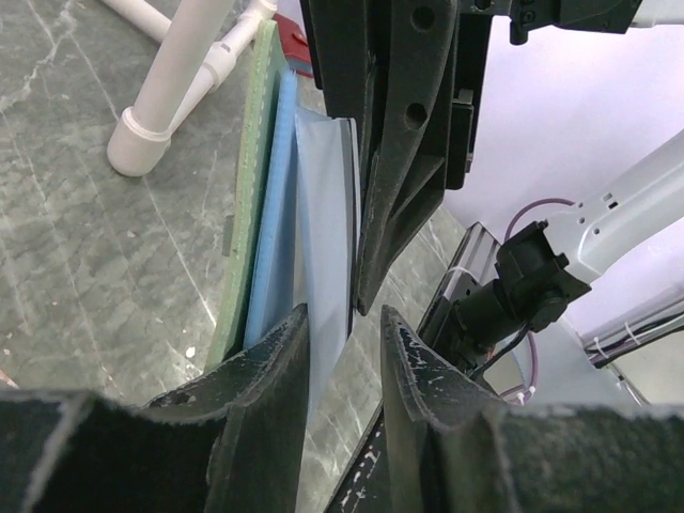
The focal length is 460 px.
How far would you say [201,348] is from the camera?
12.25 inches

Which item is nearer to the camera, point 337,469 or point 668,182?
point 337,469

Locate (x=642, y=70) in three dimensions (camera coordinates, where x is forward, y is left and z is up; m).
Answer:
(0.596, -0.406, 0.251)

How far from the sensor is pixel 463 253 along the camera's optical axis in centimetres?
67.1

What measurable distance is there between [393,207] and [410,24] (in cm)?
6.9

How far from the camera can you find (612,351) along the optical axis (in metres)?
0.736

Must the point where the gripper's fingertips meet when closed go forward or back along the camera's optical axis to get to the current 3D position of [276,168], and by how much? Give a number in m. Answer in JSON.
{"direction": "back", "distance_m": 0.029}

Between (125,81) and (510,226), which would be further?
(510,226)

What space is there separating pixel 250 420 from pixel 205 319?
27.3 cm

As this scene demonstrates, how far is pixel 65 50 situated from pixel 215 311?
0.260 meters

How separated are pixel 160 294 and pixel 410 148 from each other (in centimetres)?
21.5

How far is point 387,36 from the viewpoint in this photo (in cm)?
16.9

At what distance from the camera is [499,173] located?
73.1 cm

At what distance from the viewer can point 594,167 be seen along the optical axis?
670 mm

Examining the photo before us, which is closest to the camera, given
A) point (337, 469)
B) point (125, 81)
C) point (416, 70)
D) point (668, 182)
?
point (416, 70)

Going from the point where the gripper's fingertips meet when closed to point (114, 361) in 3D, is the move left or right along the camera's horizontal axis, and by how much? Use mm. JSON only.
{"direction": "left", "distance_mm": 132}

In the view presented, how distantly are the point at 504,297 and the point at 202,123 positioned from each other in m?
0.356

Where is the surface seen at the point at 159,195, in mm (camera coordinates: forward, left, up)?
(367, 141, 48)

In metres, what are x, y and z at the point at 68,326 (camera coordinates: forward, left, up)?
(0.266, 0.153, -0.040)

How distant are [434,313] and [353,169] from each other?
0.378 m

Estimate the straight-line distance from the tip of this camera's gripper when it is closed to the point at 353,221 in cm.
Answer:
4.0

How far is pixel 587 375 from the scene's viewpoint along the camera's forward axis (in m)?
0.698

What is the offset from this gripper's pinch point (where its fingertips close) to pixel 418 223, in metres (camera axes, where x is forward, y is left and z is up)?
(0.066, -0.034, 0.034)

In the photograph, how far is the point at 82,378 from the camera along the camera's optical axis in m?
0.255

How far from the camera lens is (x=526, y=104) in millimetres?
672

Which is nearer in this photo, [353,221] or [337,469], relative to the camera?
[353,221]

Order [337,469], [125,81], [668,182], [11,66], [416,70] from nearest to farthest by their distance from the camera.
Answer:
1. [416,70]
2. [337,469]
3. [11,66]
4. [668,182]
5. [125,81]
